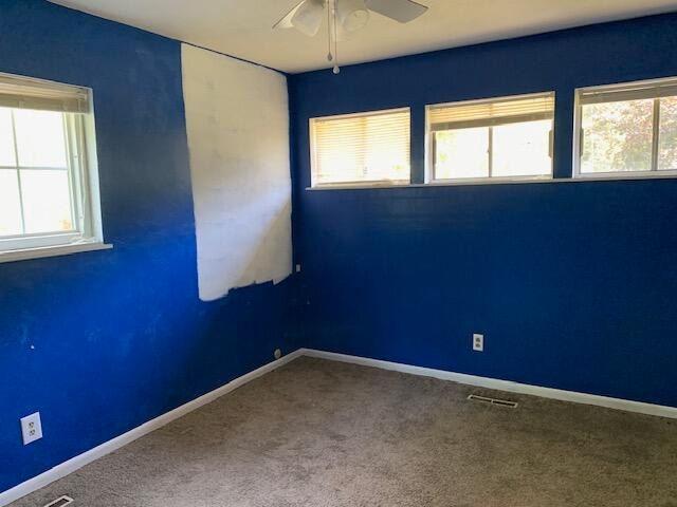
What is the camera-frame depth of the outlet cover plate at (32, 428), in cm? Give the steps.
Opposite edges: (29, 414), (33, 442)
Actual size across the view ≈ 13.4 cm
Size in pixels = √((33 − 29)² + (442 − 414)²) = 28 px
Focal length ≈ 500 px
Depth = focal length × actual size ÷ size in pixels = 500 × 13.4 ÷ 28 = 239.3 cm
